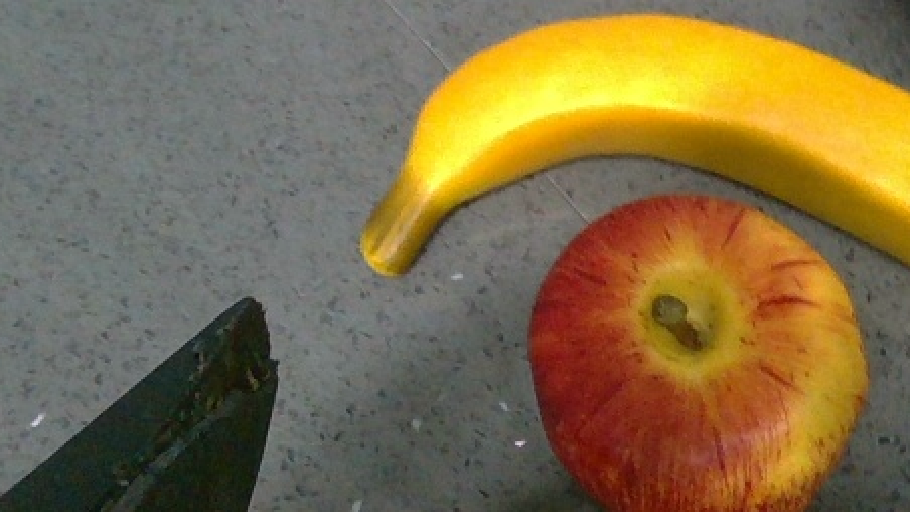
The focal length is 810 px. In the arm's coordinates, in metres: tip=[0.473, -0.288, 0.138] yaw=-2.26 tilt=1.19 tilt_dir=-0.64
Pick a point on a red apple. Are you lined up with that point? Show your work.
Red apple: at (697, 365)
Going straight down, the gripper lands at: (595, 444)
Gap right in the picture ≈ 0.019 m
Gap up in the picture ≈ 0.013 m
Picture right, in the arm's axes = (cos(yaw), sin(yaw)) = (cos(-2.26), sin(-2.26)) = (-0.636, -0.772)
Picture up, in the arm's axes = (-sin(yaw), cos(yaw)) = (0.772, -0.636)
Move = gap right × picture right + gap up × picture up = 0.019 × (-0.636, -0.772) + 0.013 × (0.772, -0.636) = (-0.002, -0.023) m
Goal = tip + move = (0.473, -0.288) + (-0.002, -0.023) = (0.471, -0.311) m
Distance to move = √((-0.002)² + (-0.023)²) = 0.023 m
Lined up (within 0.02 m)? 0.023 ≥ 0.02, so no
